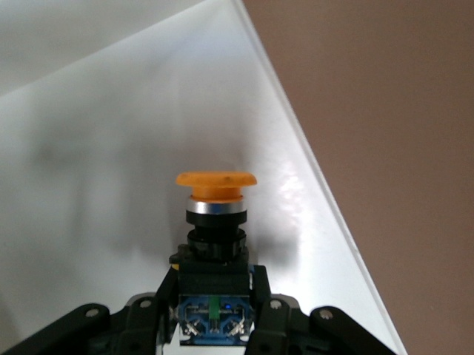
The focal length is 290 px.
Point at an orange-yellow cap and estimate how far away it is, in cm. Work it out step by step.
Pixel: (212, 186)
Edge pixels: (216, 171), (216, 203)
Apparent size = 203 − 171 = 32 px
Physical size ≈ 1.5 cm
Depth = focal length × physical size / apparent size = 290 × 1.5 / 32 = 13.6 cm
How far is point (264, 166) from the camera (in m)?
0.170
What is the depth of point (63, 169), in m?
0.172
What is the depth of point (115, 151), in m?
0.171
